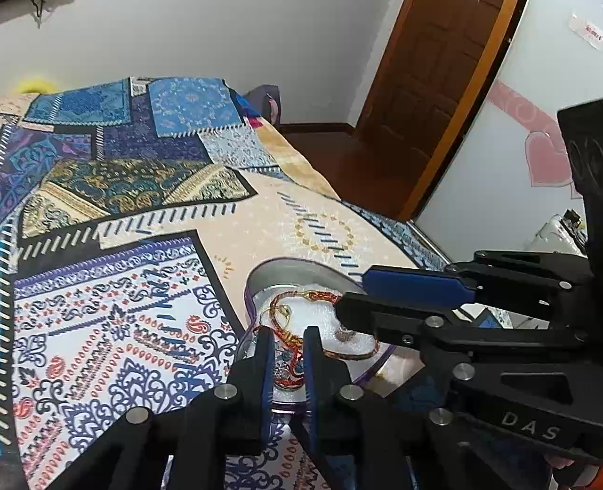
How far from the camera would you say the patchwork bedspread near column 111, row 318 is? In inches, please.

6.4 inches.

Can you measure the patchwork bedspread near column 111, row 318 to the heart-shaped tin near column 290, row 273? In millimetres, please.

130 millimetres.

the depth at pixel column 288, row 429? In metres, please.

0.139 metres.

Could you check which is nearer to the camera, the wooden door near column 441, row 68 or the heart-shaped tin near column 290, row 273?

The heart-shaped tin.

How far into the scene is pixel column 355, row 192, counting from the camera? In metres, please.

1.600 metres.

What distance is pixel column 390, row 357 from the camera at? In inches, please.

7.0 inches.

